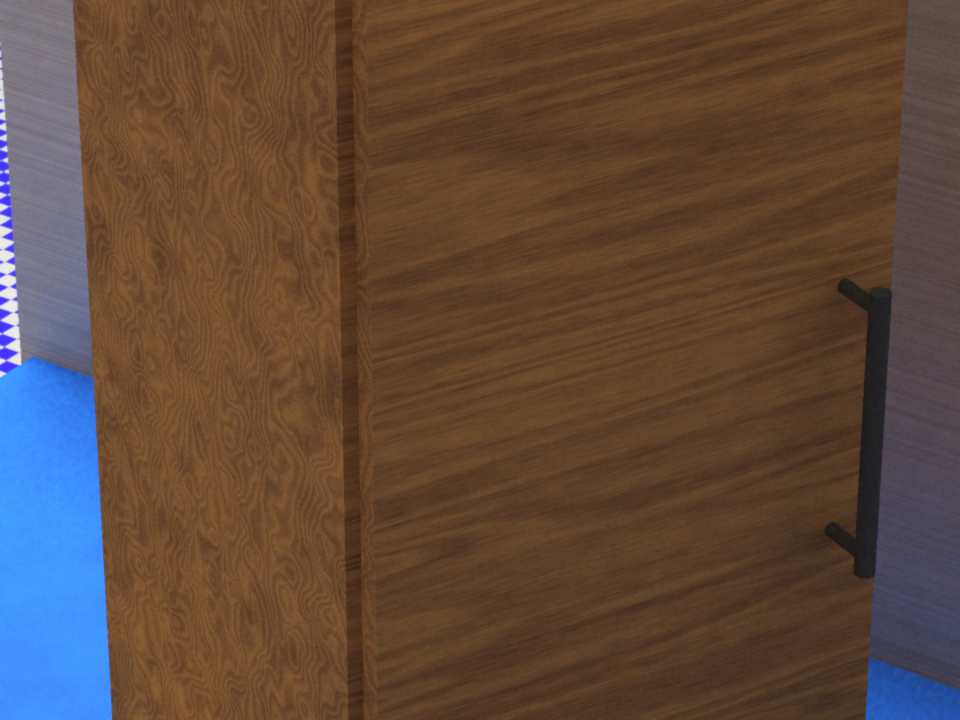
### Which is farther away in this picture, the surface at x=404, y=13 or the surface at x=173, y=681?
The surface at x=173, y=681

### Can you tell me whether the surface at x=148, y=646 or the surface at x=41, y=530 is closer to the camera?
The surface at x=148, y=646

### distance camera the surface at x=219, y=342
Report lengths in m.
1.88 meters

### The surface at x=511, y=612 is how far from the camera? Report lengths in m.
1.86 meters

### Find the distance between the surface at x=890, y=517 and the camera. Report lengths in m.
2.27 meters

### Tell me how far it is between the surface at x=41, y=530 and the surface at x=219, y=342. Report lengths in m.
0.60 meters

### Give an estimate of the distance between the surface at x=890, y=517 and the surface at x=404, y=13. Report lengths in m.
0.69 meters

